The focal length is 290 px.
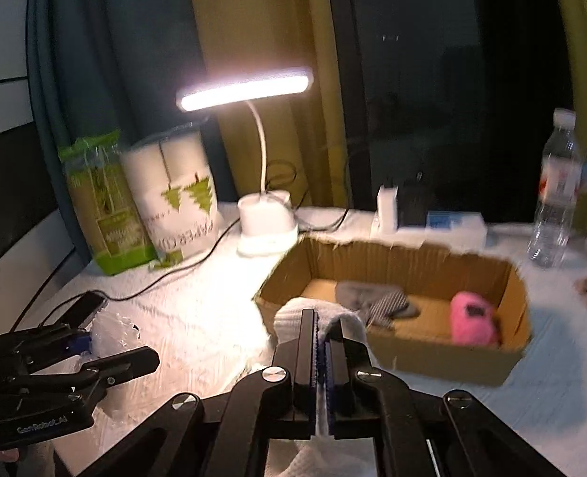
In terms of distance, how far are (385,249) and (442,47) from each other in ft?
2.285

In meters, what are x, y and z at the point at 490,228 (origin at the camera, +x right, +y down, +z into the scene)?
(0.339, -0.018, 0.418)

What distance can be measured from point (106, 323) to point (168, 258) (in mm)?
333

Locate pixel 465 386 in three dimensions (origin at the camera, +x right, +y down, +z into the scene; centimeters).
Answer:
(15.7, 13.9, 21.0)

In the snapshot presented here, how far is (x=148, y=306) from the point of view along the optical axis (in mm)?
394

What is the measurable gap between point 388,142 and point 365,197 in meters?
0.183

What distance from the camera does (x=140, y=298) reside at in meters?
0.416

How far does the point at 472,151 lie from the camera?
0.724 meters

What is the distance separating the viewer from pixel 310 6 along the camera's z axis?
0.441 metres

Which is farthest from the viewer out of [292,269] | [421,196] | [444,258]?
[421,196]

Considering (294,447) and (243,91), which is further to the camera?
(243,91)

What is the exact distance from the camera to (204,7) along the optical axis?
0.448 m

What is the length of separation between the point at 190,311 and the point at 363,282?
23.8 cm

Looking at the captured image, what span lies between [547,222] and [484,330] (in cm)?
20.4

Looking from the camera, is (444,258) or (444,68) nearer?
(444,258)

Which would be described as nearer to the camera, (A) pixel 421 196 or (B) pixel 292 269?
(B) pixel 292 269

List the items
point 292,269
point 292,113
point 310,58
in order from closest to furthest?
point 292,269 → point 310,58 → point 292,113

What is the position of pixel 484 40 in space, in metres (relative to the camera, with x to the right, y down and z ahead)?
(0.541, -0.587, 0.560)

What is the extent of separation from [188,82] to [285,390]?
69.0cm

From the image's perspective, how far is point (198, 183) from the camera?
459 mm

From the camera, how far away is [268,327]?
30.6cm

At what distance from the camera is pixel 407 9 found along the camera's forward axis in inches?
22.70

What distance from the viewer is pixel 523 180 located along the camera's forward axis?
0.704m
